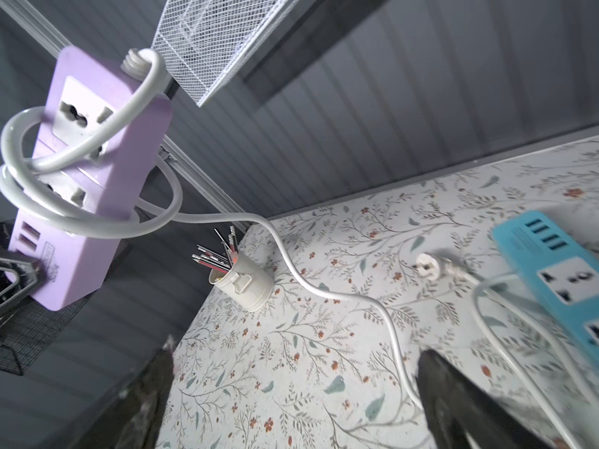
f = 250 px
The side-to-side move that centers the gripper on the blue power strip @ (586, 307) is 0.23 m to the right.
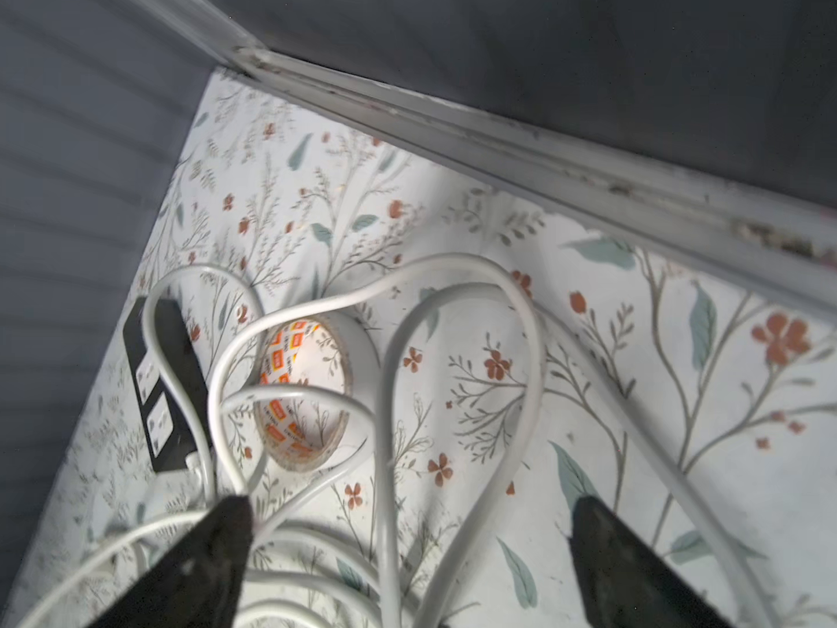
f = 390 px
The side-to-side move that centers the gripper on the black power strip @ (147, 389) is 0.23 m to the left.
